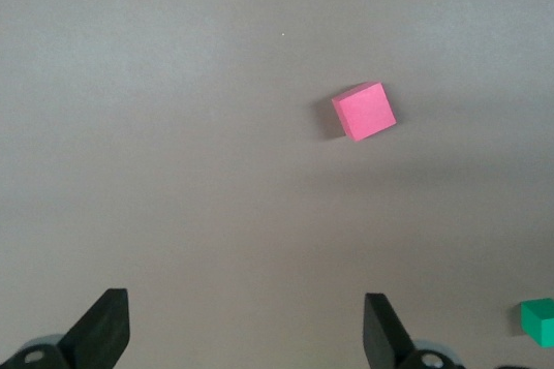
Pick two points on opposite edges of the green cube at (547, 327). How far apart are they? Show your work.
Real size ~ 7.2 cm
Edges: (547, 299), (547, 346)
Size in the image = 346 - 299 = 47 px
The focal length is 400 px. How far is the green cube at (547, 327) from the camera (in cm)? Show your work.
Distance from the camera = focal length * real size / size in the image = 400 * 7.2 / 47 = 61.3 cm
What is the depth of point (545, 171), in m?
0.604
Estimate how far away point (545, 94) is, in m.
0.579
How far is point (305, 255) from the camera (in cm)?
63.0
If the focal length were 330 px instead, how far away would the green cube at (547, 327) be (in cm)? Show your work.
Distance from the camera = focal length * real size / size in the image = 330 * 7.2 / 47 = 50.6 cm
